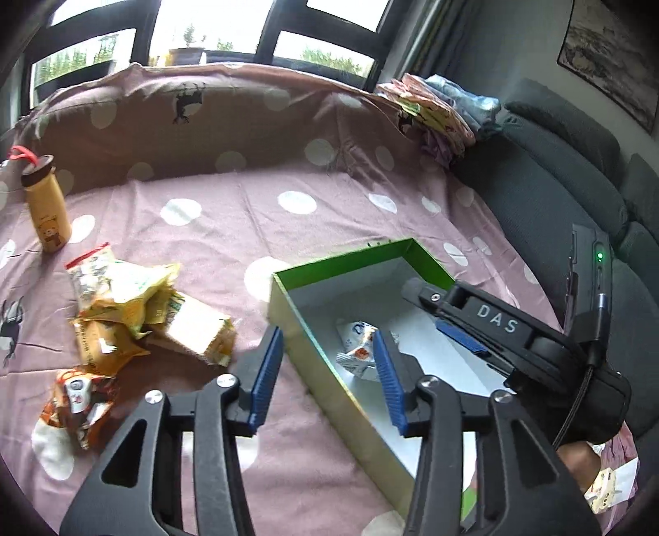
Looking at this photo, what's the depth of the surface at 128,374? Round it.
About 7 inches

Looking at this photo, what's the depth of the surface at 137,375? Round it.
About 7 inches

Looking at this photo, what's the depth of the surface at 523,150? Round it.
About 25 inches

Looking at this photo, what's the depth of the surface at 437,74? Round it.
About 37 inches

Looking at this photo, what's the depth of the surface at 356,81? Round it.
About 46 inches

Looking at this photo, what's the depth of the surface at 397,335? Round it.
About 12 inches

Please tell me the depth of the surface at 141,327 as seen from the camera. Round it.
About 6 inches

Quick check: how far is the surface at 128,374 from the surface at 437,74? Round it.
About 61 inches

